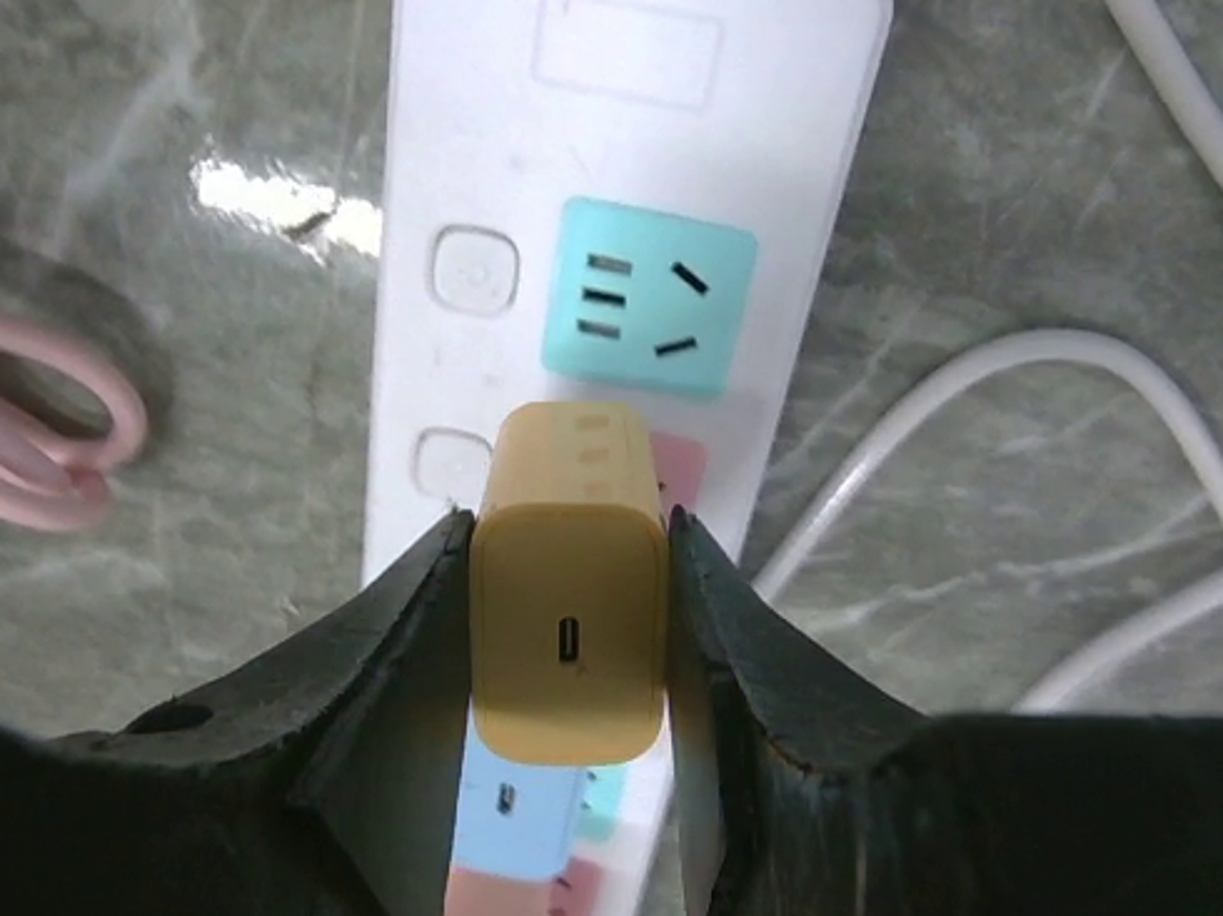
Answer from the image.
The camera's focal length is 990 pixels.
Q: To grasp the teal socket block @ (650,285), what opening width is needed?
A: My estimate is 34 millimetres.
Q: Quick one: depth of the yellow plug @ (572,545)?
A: About 131 millimetres from the camera.
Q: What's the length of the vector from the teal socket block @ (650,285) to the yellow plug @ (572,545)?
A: About 60 millimetres, straight-line.
